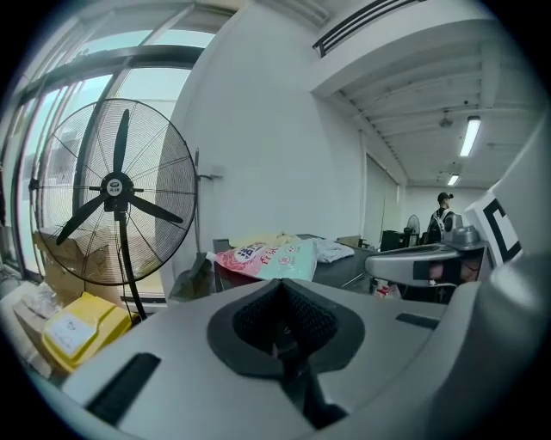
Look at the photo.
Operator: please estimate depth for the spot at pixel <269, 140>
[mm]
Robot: Around 903 mm.
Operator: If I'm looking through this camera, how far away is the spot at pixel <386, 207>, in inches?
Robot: The spot at pixel <386, 207> sits about 115.9 in away.
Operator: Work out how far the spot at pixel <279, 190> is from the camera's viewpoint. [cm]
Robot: Maybe 99.1 cm.
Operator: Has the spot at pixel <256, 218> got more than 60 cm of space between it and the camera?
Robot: yes
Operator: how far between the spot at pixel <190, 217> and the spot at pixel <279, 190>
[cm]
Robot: I'd say 64.6 cm.
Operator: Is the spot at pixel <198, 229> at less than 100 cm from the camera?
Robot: yes
